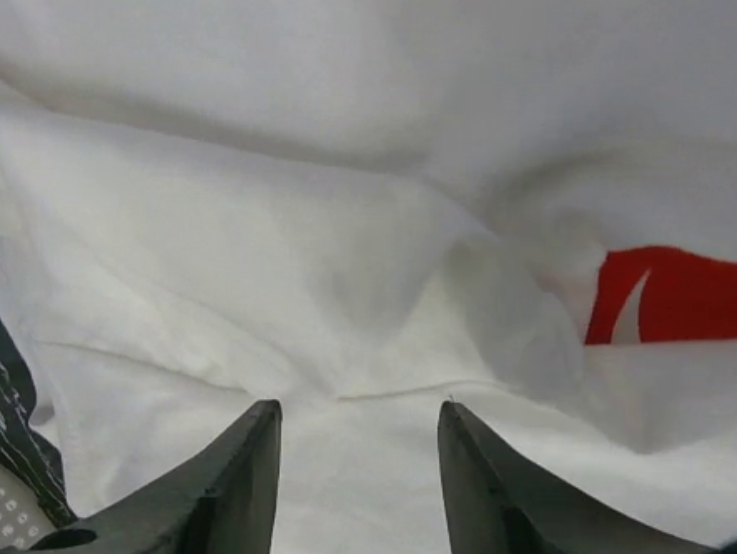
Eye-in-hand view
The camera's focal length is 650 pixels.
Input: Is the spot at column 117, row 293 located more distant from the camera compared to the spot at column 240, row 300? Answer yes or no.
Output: yes
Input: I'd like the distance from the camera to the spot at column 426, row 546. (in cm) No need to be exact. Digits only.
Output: 19
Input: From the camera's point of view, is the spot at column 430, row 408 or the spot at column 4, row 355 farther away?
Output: spot at column 4, row 355
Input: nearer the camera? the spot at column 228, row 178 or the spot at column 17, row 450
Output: spot at column 228, row 178
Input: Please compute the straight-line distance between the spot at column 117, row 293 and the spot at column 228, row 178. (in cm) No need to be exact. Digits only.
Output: 9
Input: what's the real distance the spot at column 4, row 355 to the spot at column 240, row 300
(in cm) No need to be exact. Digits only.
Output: 22
